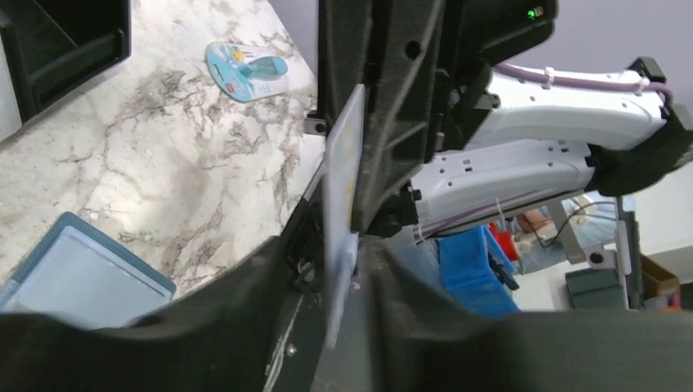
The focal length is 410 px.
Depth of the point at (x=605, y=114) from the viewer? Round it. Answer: 36 cm or so.
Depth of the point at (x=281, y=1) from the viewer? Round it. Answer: 68 cm or so.
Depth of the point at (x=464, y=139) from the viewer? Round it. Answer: 34 cm or so.
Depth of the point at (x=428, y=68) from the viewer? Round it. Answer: 19 cm or so.
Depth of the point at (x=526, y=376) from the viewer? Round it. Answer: 3 cm or so.
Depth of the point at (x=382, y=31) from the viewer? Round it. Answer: 18 cm or so.
